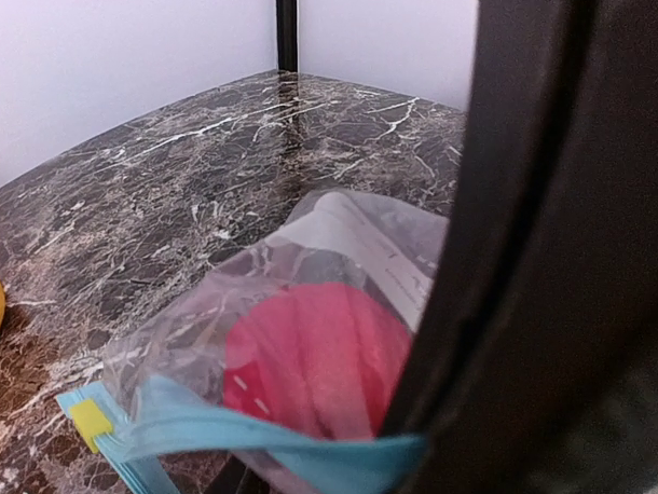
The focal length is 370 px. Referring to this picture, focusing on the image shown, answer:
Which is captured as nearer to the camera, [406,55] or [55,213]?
[55,213]

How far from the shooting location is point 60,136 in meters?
0.40

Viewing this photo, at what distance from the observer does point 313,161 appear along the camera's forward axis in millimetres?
344

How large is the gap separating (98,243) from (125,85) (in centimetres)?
33.2

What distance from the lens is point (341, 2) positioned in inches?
22.49

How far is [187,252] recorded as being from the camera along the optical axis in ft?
0.80

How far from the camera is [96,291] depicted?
0.696ft

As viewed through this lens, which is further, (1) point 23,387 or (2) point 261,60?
(2) point 261,60

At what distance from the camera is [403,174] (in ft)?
1.07

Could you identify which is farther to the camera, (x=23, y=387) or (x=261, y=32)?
(x=261, y=32)

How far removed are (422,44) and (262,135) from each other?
13.21 inches

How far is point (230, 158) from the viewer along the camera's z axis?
0.35 metres

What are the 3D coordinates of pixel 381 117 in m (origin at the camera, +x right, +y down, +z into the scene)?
(0.065, -0.161, 0.438)

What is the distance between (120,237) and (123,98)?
0.33 meters

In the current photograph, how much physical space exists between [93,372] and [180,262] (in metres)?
0.10

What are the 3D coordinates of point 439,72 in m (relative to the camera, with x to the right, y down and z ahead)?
(0.180, -0.282, 0.538)

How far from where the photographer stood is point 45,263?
231 mm
